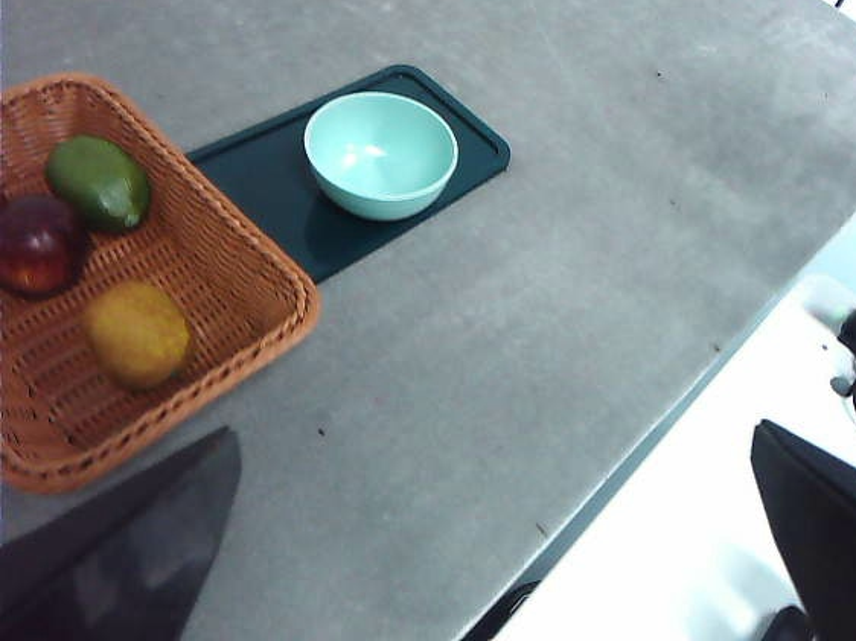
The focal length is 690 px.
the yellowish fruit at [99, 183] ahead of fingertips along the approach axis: 36 cm
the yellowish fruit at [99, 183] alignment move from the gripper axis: left 27 cm, down 3 cm
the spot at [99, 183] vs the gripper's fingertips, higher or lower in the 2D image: higher
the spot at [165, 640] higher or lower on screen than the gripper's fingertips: lower
